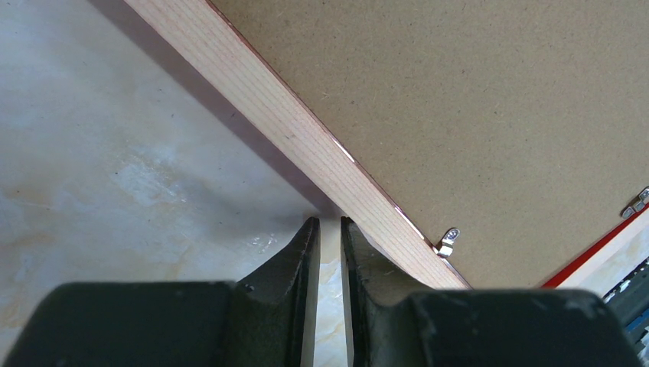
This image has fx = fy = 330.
In the photo, does the small metal clip located at (442, 248) appear to the left of the hand? Return a boolean. -> false
